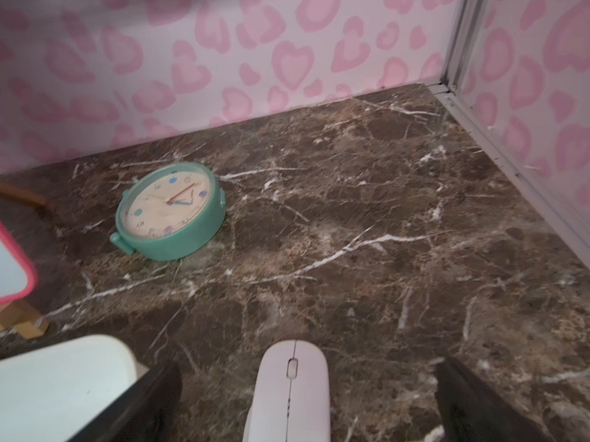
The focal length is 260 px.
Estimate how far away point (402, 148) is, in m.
0.382
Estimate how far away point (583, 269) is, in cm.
25.1
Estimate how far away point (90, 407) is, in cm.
23.3
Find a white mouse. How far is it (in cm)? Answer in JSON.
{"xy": [286, 431], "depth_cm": 18.1}
